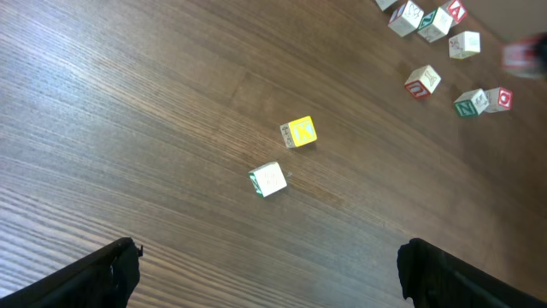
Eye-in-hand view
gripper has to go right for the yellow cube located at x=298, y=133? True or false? true
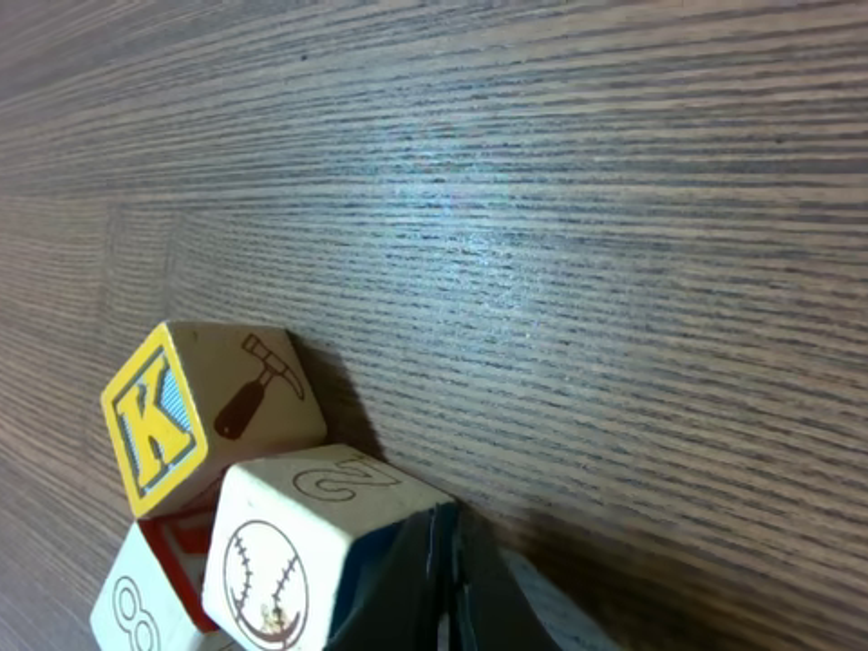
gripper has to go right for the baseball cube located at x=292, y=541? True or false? false
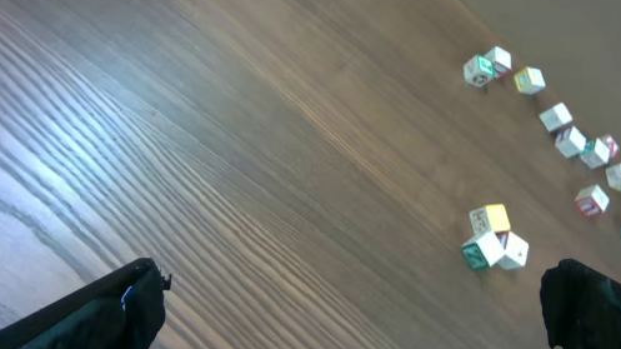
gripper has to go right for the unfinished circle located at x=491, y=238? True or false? true
